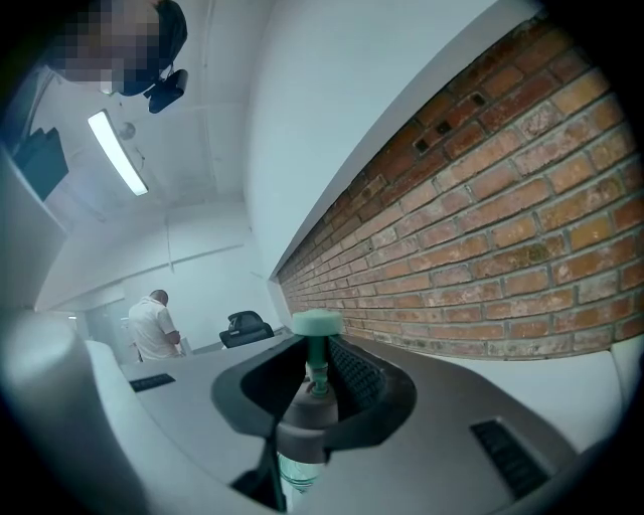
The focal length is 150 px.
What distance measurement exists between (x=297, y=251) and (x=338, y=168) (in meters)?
0.944

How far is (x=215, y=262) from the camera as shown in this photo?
7.123 ft

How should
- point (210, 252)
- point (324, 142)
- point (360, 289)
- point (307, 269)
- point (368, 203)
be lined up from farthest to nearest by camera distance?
point (210, 252) → point (307, 269) → point (360, 289) → point (368, 203) → point (324, 142)

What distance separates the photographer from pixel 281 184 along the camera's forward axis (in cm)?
83.5

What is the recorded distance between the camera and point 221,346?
5.501 ft

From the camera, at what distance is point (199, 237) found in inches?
83.97

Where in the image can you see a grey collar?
(304, 432)

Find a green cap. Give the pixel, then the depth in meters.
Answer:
[317,323], 0.102 meters

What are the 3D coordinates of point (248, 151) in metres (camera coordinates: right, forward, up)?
(-0.828, 1.473, 1.324)

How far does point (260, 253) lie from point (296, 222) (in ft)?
5.446

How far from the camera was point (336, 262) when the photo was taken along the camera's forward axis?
814 millimetres

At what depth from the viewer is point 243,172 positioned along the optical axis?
81.46 inches

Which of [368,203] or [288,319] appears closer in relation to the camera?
[368,203]

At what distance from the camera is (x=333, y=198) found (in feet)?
1.936

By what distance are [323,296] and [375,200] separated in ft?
2.483

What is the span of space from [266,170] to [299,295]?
121.5 centimetres

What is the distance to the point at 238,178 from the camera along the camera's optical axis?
2224mm

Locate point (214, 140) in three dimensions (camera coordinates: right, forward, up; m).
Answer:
(-1.291, 1.376, 1.537)

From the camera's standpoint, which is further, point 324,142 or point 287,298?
point 287,298
